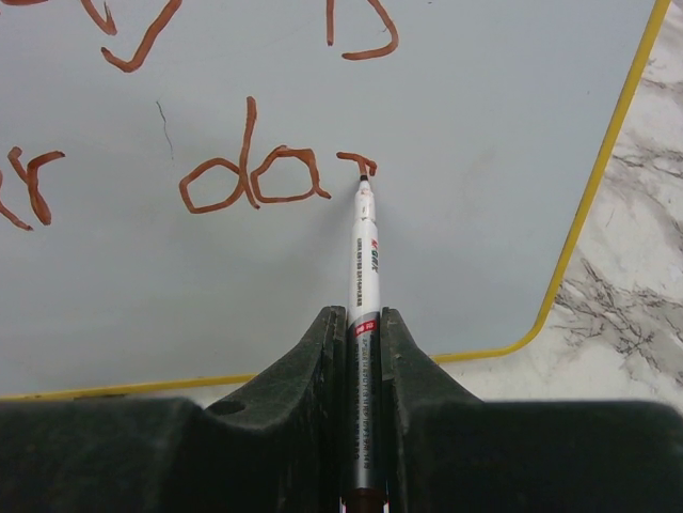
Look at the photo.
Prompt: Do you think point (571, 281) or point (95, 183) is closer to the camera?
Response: Point (95, 183)

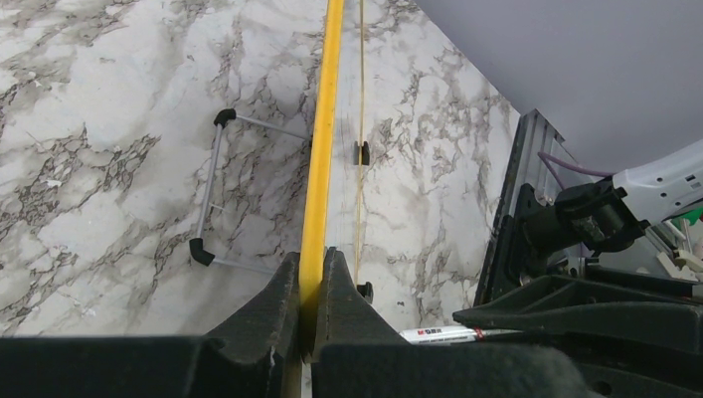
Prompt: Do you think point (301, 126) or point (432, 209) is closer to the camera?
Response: Point (301, 126)

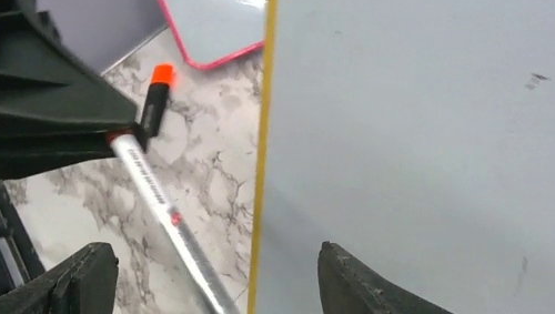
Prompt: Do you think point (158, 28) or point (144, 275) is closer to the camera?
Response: Point (144, 275)

